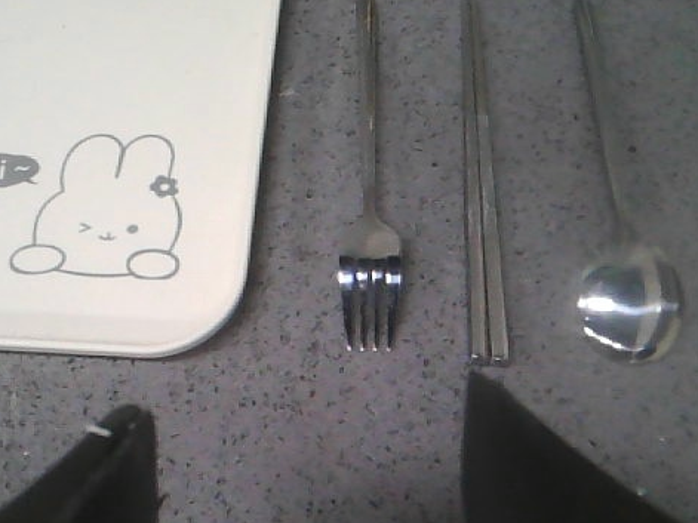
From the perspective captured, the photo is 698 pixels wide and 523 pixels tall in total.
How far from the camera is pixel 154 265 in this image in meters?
0.284

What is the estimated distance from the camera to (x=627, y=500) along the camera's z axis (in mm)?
85

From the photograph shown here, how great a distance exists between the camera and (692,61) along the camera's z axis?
1.122 feet

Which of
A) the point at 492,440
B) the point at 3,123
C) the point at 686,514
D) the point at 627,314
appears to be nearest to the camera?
the point at 492,440

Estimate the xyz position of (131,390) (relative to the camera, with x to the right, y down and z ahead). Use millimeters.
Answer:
(-79, 47, 262)

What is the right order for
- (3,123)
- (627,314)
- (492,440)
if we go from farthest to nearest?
1. (3,123)
2. (627,314)
3. (492,440)

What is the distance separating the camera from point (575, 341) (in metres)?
0.274

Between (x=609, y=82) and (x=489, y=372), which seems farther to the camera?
(x=609, y=82)

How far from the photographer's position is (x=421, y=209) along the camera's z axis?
0.989ft

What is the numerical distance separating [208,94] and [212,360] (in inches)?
5.06

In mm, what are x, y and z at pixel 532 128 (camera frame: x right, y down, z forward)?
(79, -58, 323)

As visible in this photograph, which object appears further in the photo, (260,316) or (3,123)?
(3,123)

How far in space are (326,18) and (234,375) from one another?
0.610 ft

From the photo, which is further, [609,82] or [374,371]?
[609,82]

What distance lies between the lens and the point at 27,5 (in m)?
0.355

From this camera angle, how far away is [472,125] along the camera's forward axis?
1.055 ft

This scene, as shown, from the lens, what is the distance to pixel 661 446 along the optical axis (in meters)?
0.256

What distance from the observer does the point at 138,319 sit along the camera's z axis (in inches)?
10.73

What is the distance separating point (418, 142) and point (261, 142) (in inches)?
2.69

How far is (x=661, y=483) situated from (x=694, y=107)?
0.167 m

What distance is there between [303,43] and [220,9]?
4.6cm

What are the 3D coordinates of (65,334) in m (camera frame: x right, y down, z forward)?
(-0.106, 0.027, 0.267)
